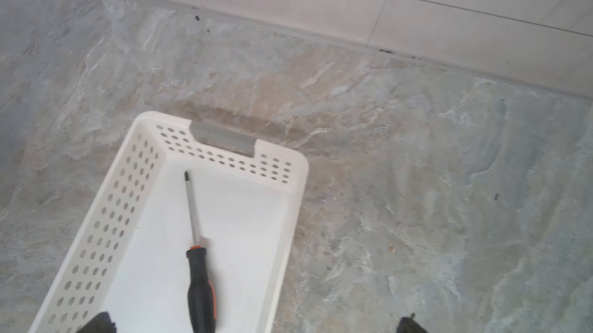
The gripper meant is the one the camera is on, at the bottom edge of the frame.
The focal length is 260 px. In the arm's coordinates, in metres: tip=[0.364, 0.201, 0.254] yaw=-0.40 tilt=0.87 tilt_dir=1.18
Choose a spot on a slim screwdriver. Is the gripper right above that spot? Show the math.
Slim screwdriver: at (201, 297)
Going straight down, the gripper lands at: (275, 305)
Gap right in the image ≈ -0.084 m
Gap up in the image ≈ 0.006 m
Image right, in the arm's axes = (cos(yaw), sin(yaw)) = (cos(-0.40), sin(-0.40)) = (0.921, -0.389)
Image up, in the arm's axes = (-sin(yaw), cos(yaw)) = (0.389, 0.921)
Move = gap right * image right + gap up * image up = -0.084 * (0.921, -0.389) + 0.006 * (0.389, 0.921) = (-0.075, 0.038) m
Goal = tip + move = (0.364, 0.201) + (-0.075, 0.038) = (0.289, 0.239) m
Length of the move = sqrt((-0.075)^2 + 0.038^2) = 0.084 m
Lined up (within 0.02 m)? 0.084 >= 0.02, so no
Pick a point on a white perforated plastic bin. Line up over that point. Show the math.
White perforated plastic bin: at (108, 224)
Going straight down, the gripper lands at: (275, 305)
Gap right in the image ≈ -0.195 m
Gap up in the image ≈ 0.077 m
Image right, in the arm's axes = (cos(yaw), sin(yaw)) = (cos(-0.40), sin(-0.40)) = (0.921, -0.389)
Image up, in the arm's axes = (-sin(yaw), cos(yaw)) = (0.389, 0.921)
Move = gap right * image right + gap up * image up = -0.195 * (0.921, -0.389) + 0.077 * (0.389, 0.921) = (-0.150, 0.147) m
Goal = tip + move = (0.364, 0.201) + (-0.150, 0.147) = (0.214, 0.348) m
Length of the move = sqrt((-0.150)^2 + 0.147^2) = 0.210 m
Lined up before moving (within 0.02 m)? 0.210 >= 0.02, so no
